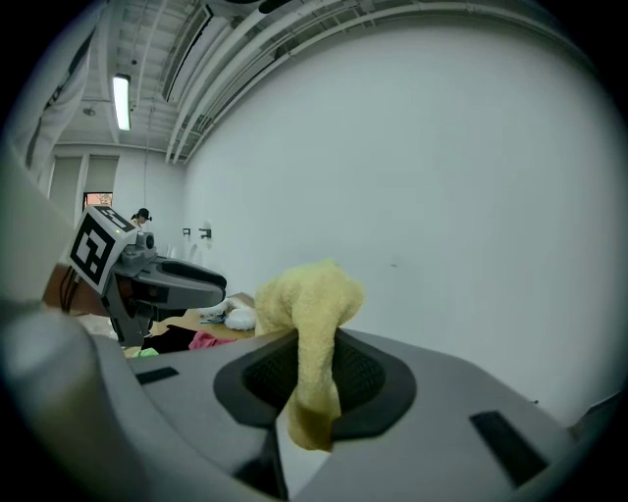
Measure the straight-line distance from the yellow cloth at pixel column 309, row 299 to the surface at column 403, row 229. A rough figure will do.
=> 513 millimetres.
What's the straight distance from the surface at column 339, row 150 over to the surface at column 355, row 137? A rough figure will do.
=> 93 millimetres.
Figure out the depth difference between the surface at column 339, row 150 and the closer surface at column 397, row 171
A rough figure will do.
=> 120 millimetres.
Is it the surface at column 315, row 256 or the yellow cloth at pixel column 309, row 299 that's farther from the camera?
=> The surface at column 315, row 256.
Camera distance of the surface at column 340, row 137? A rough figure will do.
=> 580 millimetres.
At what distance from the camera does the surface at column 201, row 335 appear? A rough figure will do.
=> 513 millimetres.
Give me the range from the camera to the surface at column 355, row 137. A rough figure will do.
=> 540 millimetres.
